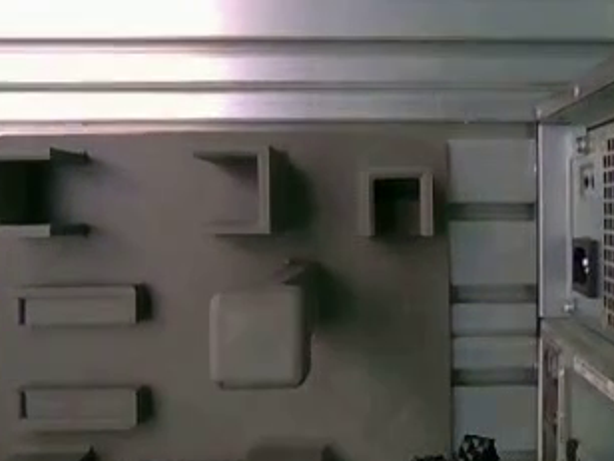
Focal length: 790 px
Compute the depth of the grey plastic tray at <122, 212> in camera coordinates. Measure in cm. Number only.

38.5

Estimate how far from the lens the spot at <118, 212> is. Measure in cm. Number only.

38.6

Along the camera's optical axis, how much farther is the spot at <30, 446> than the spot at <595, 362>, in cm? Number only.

11.7

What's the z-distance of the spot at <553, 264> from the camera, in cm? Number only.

36.2

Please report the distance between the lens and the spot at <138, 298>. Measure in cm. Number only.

37.7

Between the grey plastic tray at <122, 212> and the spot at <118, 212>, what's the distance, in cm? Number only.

0.2

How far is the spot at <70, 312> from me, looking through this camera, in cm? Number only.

37.9

